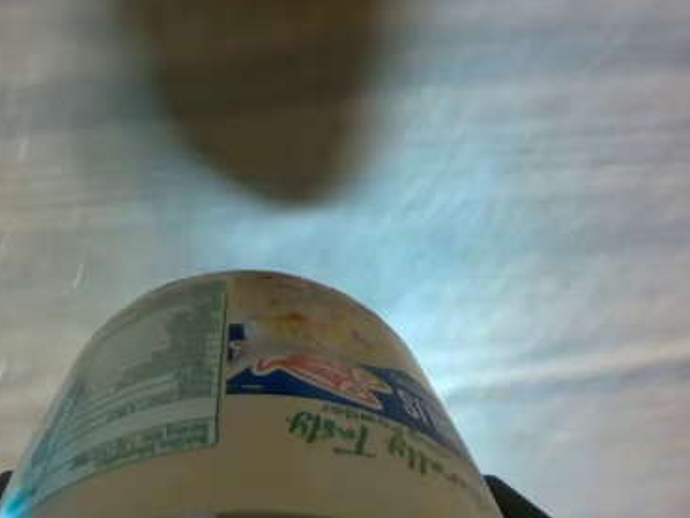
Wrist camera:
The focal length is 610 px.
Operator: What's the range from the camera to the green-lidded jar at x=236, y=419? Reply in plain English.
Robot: The depth is 2.7 inches.
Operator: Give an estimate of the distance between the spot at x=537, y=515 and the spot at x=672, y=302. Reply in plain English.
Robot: Close to 4.1 inches.
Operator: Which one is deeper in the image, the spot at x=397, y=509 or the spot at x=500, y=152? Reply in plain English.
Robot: The spot at x=500, y=152, I'd say.
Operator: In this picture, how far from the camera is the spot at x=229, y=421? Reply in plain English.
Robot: Its depth is about 2.7 inches.
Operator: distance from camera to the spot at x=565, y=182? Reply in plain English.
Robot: Close to 5.5 inches.
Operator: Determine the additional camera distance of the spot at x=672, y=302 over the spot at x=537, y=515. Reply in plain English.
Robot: About 3.3 inches further away.
